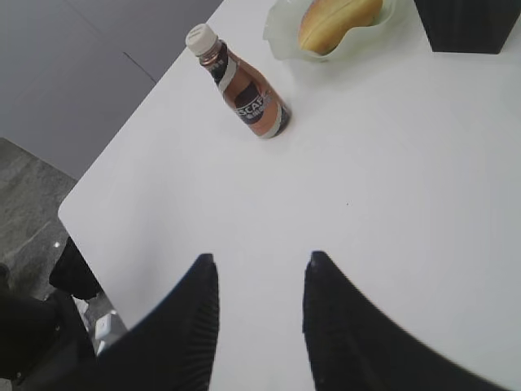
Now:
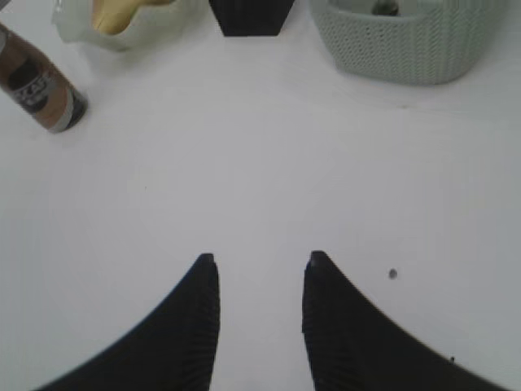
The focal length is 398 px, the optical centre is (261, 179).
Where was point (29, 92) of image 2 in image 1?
[250, 109]
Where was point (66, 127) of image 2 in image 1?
[273, 135]
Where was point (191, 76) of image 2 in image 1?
[393, 94]
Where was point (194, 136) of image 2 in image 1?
[394, 160]
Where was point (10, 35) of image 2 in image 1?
[239, 63]
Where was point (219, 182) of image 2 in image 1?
[420, 215]
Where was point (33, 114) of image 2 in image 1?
[250, 125]
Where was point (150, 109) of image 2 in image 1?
[349, 126]
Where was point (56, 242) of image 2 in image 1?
[266, 242]
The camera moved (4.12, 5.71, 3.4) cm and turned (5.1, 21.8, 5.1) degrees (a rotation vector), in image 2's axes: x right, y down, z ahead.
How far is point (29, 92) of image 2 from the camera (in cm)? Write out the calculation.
Same point in image 1: (250, 109)
Lens distortion: small
Without the rotation = (250, 109) rotated by (-5.1, -21.8, -5.1) degrees = (85, 149)
Parallax in y = 149 - 92 = 57 px
Pixels from centre = 149 - 179 = -30 px
Depth = (focal length · move down - pixels from centre · move ahead) / parallax = (398 · 5.71 - (-30) · 3.4) / 57 = (2272.58 - (-102)) / 57 = 2374.58 / 57 = 41.7 cm
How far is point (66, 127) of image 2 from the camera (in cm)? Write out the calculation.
Same point in image 1: (273, 135)
Lens distortion: small
Without the rotation = (273, 135) rotated by (-5.1, -21.8, -5.1) degrees = (113, 175)
Parallax in y = 175 - 127 = 48 px
Pixels from centre = 175 - 179 = -4 px
Depth = (focal length · move down - pixels from centre · move ahead) / parallax = (398 · 5.71 - (-4) · 3.4) / 48 = (2272.58 - (-13.6)) / 48 = 2286.18 / 48 = 47.6 cm
